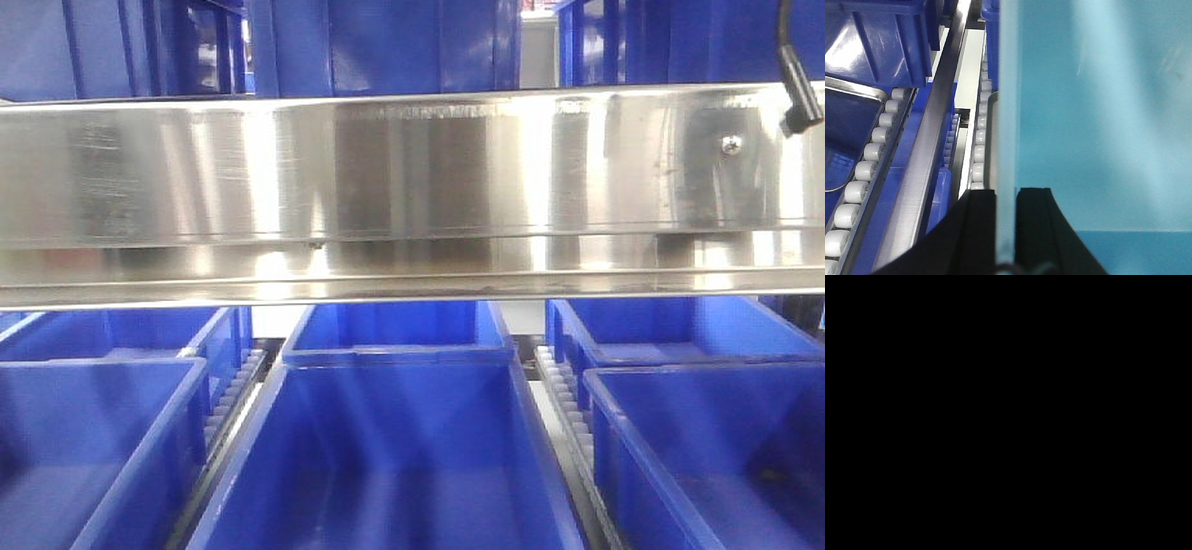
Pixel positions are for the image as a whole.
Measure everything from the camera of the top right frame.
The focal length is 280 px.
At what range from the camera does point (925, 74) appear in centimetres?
53.5

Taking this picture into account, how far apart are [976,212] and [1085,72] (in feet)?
0.531

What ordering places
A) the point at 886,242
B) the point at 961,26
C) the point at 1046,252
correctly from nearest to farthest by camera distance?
1. the point at 1046,252
2. the point at 886,242
3. the point at 961,26

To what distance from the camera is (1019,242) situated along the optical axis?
81mm

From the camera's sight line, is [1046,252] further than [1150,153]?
No

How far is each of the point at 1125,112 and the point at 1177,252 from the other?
0.109 m

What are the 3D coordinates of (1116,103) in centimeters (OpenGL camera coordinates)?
(8.9, 1.6, -21.8)

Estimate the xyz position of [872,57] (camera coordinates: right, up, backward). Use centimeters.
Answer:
(-22.2, 11.7, -49.1)

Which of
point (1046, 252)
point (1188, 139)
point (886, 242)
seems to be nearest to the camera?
point (1046, 252)

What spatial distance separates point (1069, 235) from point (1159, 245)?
16.2 centimetres

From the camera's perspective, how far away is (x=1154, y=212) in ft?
0.677

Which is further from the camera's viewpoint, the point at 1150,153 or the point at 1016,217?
the point at 1150,153

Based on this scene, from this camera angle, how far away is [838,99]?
557 mm

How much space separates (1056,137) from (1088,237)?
0.074m

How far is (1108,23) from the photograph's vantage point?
227 millimetres

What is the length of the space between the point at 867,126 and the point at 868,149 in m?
0.121

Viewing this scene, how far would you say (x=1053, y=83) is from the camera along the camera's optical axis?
218 millimetres

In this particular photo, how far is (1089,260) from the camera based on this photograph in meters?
0.072

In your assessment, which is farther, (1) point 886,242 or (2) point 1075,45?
(1) point 886,242

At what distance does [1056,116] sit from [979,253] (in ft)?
0.507

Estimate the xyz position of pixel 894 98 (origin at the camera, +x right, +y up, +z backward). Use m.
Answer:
(-0.203, 0.050, -0.539)

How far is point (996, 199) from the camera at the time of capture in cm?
9.9

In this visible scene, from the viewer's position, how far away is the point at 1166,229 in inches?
8.26
